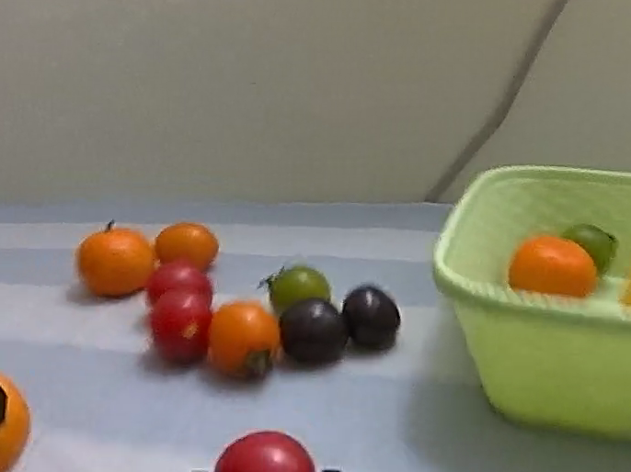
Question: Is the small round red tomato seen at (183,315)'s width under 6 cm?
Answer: Yep

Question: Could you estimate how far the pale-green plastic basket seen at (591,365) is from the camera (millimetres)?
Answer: Somewhere near 185 mm.

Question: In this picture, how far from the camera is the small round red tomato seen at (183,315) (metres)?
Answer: Around 0.267 m.

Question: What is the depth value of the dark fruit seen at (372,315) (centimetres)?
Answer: About 26.6 cm.

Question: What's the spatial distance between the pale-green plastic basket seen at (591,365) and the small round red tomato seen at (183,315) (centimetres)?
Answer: I get 15.2 cm.

